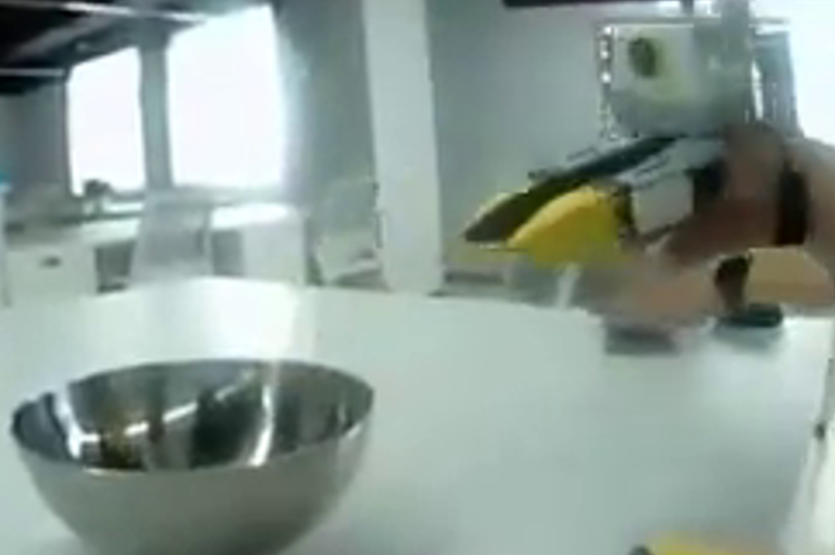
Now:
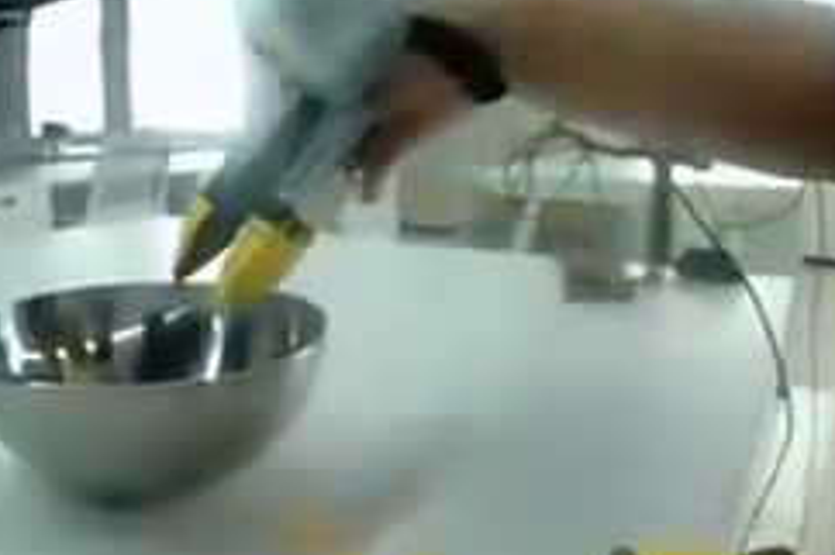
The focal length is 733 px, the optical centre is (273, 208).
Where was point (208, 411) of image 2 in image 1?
[260, 491]
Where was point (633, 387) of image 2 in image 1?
[673, 443]
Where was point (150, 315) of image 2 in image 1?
[202, 393]
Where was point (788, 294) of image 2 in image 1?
[826, 335]
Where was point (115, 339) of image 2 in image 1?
[168, 418]
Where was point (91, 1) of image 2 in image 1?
[129, 57]
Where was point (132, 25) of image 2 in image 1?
[171, 81]
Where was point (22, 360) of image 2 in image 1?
[80, 442]
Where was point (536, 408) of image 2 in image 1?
[578, 468]
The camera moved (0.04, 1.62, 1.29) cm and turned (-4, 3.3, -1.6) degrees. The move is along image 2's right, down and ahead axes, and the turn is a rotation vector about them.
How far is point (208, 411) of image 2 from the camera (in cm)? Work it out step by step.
Same point in image 1: (260, 491)
Lens distortion: too large to triangulate
Depth by eye ≈ 29.7 cm
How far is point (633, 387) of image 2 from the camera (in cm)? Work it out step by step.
Same point in image 1: (673, 443)
Lens distortion: too large to triangulate
Depth by eye ≈ 46.8 cm
